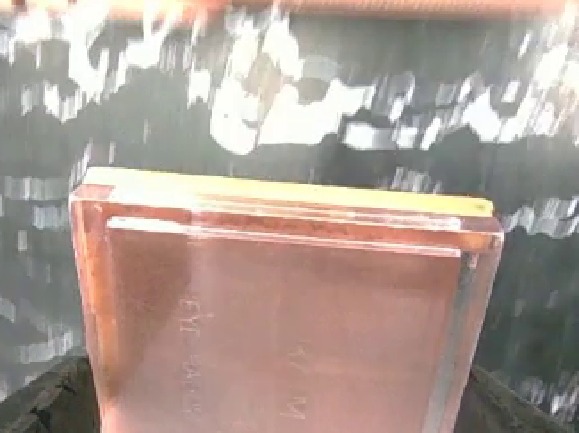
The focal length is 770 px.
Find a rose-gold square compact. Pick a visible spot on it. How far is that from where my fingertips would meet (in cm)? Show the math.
Where the fingertips would meet: at (274, 375), depth ≈ 14.9 cm
Rose-gold square compact: at (282, 298), depth ≈ 13.0 cm
Forward = object depth − fingertip depth = 13.0 − 14.9 = -1.9 cm
Right of the fingertips ≈ 0.2 cm
Down from the fingertips ≈ -1.5 cm
Total distance = √(forward² + right² + down²) = √((-1.9)² + 0.2² + (-1.5)²) = 2.4 cm
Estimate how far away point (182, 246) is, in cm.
12.6
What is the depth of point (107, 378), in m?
0.143
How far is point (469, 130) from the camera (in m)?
0.304
